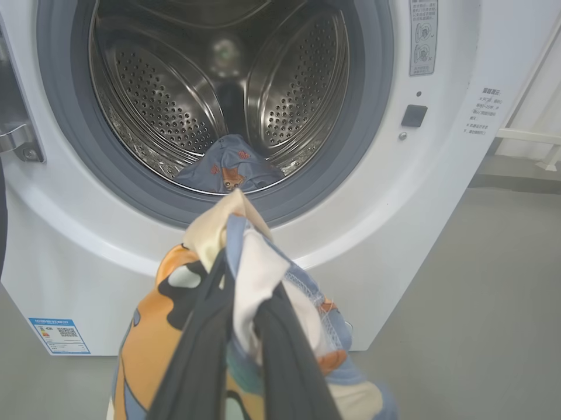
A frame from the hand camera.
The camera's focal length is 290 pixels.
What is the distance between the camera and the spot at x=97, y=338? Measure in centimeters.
Approximately 40.9 centimeters.
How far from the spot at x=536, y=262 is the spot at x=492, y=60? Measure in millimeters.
Approximately 859 millimeters.
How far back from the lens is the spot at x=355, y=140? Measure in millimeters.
Approximately 307 millimeters.
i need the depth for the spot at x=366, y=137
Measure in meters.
Approximately 0.305 meters.
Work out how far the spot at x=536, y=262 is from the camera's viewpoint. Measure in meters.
Approximately 0.862 meters.
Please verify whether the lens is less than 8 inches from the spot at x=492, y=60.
No.
